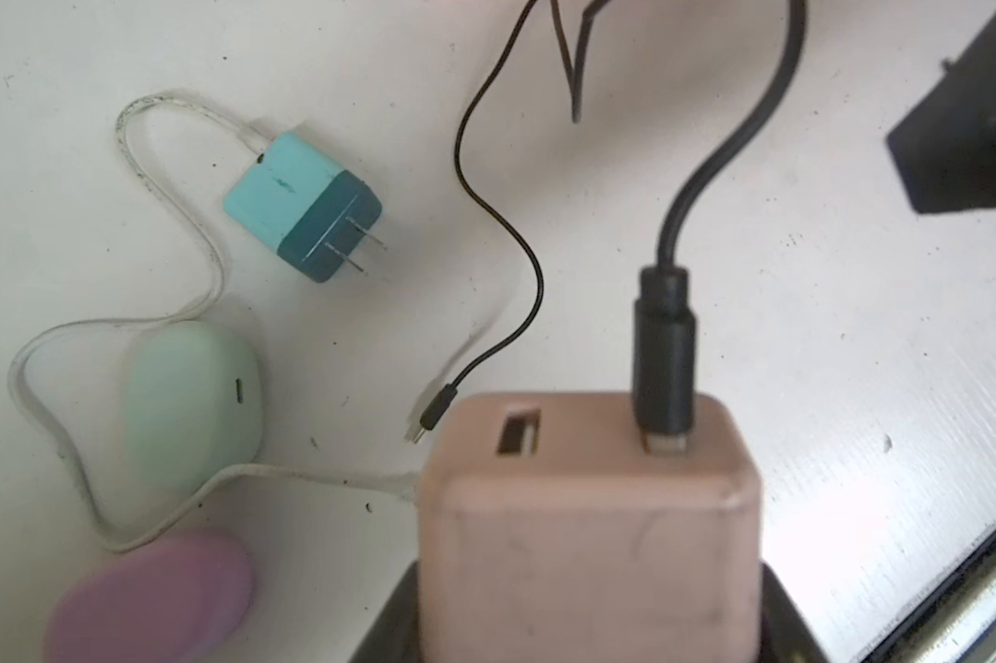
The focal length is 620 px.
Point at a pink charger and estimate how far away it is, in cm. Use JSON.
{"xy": [159, 605], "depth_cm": 20.5}
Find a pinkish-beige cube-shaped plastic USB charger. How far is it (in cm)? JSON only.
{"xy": [590, 543], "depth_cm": 6.9}
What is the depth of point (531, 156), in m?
0.280
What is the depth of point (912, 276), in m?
0.276
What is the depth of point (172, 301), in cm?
25.3
